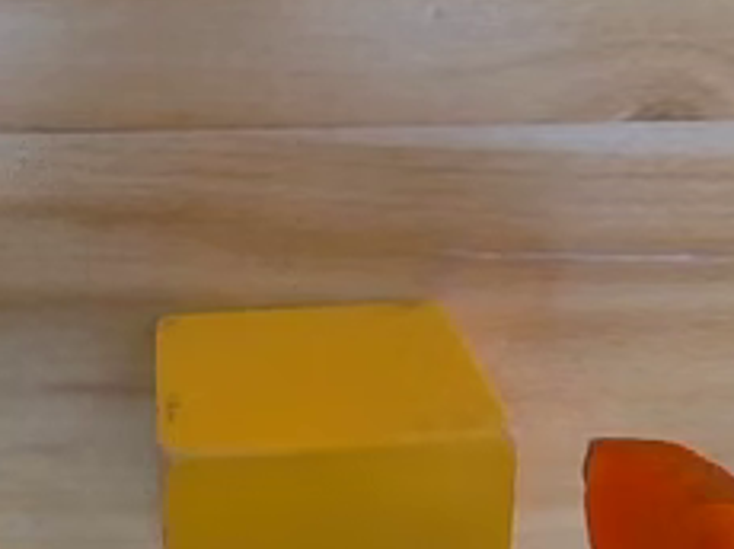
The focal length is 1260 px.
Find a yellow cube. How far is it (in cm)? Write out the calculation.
Position in the image: (327, 515)
Endpoints: (165, 528), (512, 512)
Size in pixels = √((512 − 165)² + (528 − 512)²) = 347 px
Physical size ≈ 3.7 cm
Distance = focal length × physical size / size in pixels = 1260 × 3.7 / 347 = 13.4 cm
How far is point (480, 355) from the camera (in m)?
0.171
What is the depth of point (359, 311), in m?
0.164
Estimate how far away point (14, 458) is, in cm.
17.6
